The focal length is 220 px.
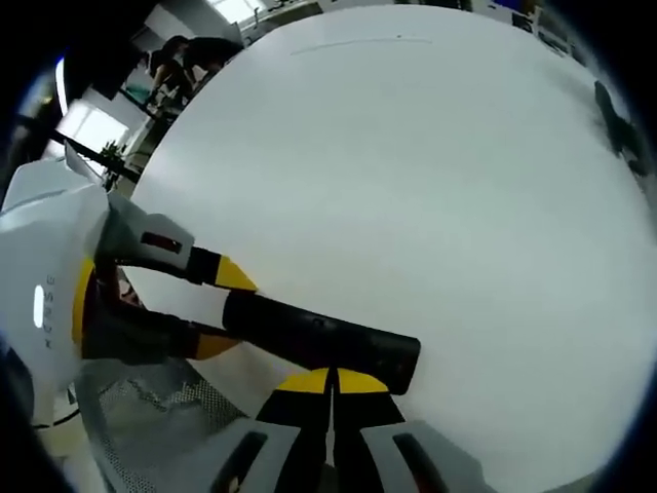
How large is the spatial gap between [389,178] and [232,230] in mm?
157

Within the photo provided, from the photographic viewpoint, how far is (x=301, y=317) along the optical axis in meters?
0.144

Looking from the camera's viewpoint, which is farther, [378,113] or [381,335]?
[378,113]

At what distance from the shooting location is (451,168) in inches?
5.51

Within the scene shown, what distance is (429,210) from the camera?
5.54 inches

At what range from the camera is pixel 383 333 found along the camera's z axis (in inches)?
4.90

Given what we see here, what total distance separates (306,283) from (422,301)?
84mm

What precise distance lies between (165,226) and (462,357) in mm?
200

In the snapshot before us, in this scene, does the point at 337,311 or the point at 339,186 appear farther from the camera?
the point at 339,186

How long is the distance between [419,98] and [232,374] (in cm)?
33.0

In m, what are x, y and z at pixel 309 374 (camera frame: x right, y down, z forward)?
(-0.010, 0.052, 0.093)

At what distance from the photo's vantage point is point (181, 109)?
1241 mm

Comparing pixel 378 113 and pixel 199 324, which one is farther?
pixel 378 113

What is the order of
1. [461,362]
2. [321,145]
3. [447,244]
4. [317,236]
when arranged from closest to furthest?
[461,362] → [447,244] → [317,236] → [321,145]

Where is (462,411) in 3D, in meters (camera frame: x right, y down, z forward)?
(0.090, 0.099, 0.101)

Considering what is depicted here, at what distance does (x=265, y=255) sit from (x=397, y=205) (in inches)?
4.53

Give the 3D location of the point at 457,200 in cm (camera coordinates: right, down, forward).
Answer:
(9.4, -4.7, 13.4)

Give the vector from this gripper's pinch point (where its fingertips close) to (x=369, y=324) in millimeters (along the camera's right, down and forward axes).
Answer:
(15, -16, 11)

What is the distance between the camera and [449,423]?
102 mm

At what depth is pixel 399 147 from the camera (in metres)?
0.159

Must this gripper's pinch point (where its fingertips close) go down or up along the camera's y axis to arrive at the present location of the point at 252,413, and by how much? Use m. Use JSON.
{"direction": "down", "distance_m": 0.074}

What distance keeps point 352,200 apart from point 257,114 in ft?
0.753

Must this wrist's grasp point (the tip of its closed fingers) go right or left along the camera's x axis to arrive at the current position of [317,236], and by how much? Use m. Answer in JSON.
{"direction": "left", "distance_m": 0.020}

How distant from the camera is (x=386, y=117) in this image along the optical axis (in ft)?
0.560

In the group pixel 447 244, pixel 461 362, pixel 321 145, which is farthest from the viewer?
pixel 321 145

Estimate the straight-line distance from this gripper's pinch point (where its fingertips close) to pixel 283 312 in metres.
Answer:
0.054

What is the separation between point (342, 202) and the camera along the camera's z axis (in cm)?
16.6
